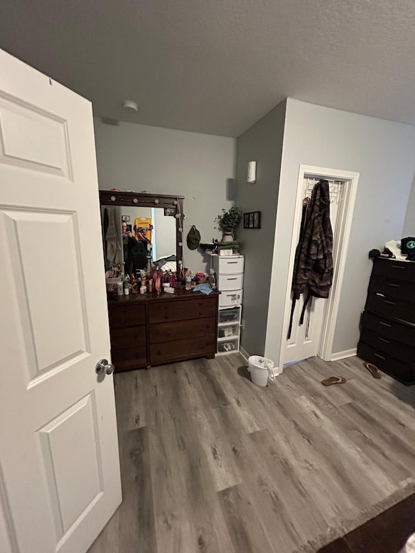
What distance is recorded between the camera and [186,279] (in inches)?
102

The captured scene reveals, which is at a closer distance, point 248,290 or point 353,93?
point 353,93

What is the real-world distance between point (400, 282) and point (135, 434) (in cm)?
282

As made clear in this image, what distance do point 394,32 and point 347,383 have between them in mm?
2663

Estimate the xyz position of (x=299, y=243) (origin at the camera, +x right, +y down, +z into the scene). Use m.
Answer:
(0.91, -0.33, 2.26)

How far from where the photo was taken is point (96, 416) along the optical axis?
1046 millimetres

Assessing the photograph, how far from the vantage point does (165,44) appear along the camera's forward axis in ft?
4.47

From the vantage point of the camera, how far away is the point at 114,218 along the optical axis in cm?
239

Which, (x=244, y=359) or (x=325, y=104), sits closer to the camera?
(x=325, y=104)

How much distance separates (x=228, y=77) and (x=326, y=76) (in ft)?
2.23

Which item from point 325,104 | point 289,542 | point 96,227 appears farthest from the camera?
point 325,104

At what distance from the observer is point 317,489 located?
1374mm

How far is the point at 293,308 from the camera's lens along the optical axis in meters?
2.42

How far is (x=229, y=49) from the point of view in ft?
4.53

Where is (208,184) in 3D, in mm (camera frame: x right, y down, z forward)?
(12, -1117, 2752)

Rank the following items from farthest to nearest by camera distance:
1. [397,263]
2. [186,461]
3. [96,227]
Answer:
[397,263] > [186,461] > [96,227]

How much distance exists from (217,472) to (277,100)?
2829 mm

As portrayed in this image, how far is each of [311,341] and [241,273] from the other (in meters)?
1.16

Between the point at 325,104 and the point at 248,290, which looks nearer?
the point at 325,104

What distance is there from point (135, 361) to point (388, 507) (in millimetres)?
2117

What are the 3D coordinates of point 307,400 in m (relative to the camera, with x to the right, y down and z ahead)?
(0.91, 1.13, 2.06)

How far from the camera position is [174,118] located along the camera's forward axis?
2.28 metres

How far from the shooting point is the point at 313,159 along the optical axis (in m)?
2.03
